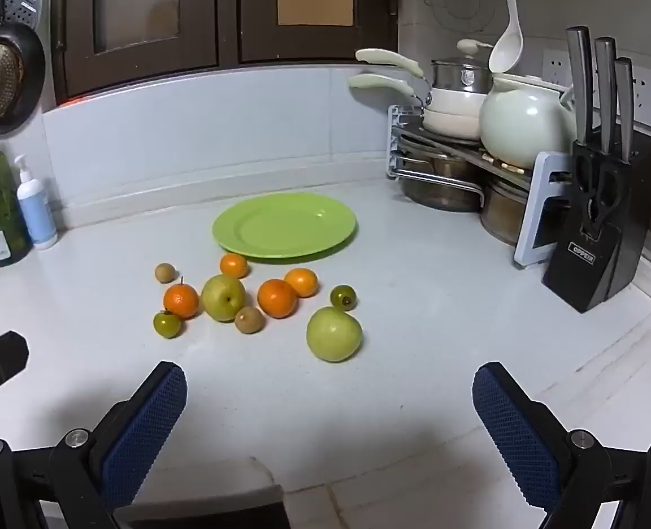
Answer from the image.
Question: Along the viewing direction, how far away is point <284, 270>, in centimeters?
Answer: 44.2

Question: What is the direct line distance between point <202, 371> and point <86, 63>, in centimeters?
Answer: 65.3

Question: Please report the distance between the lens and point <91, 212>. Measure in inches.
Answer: 22.9

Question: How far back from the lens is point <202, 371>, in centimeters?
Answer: 30.0

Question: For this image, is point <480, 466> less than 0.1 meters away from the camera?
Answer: no

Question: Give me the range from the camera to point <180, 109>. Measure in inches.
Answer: 22.2

